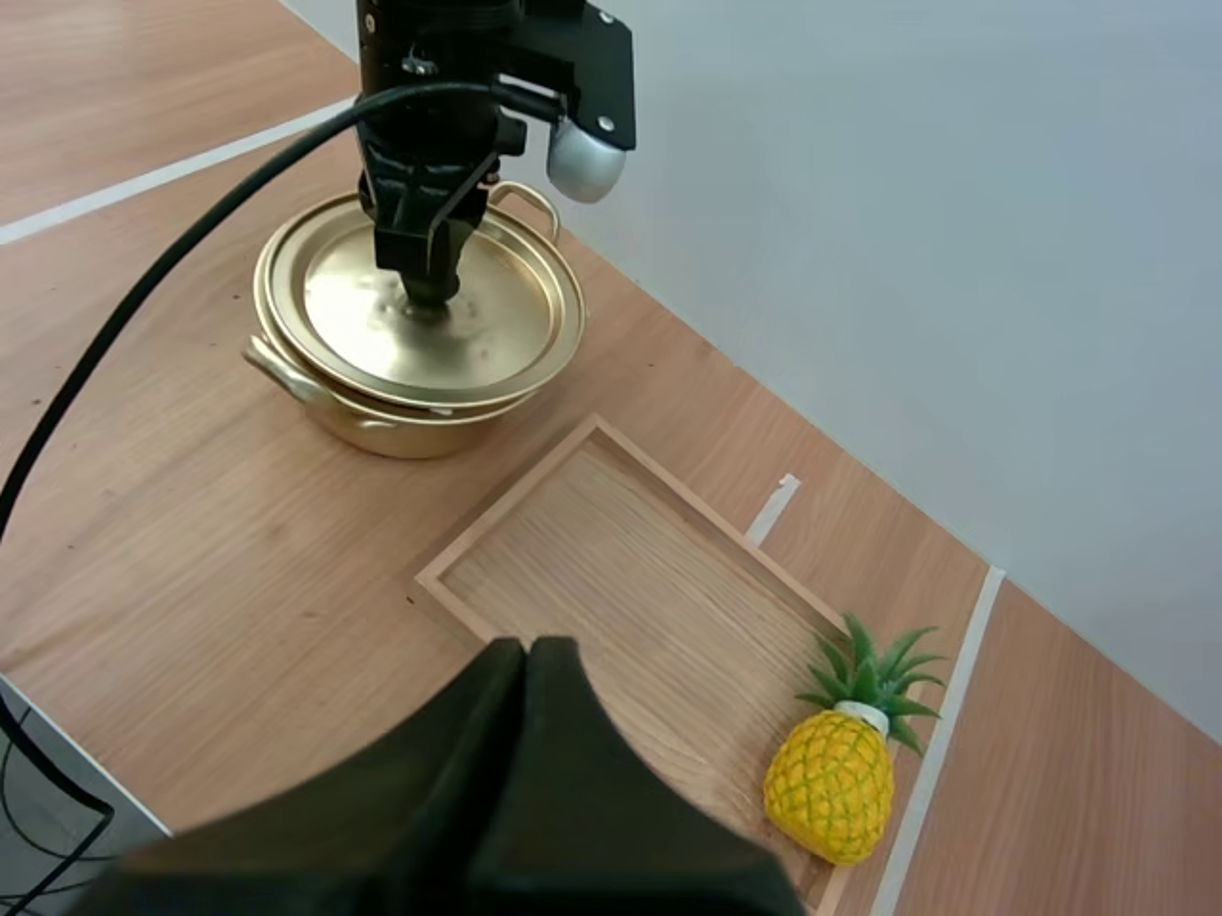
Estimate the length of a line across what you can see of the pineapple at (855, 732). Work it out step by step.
Real size ~ 11.3 cm
Edge pixels: (810, 849), (888, 650)
Size in the image = sqrt((888 - 810)**2 + (849 - 650)**2) = 214 px
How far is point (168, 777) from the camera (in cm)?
31.2
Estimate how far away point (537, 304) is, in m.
0.435
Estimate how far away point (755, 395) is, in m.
0.560
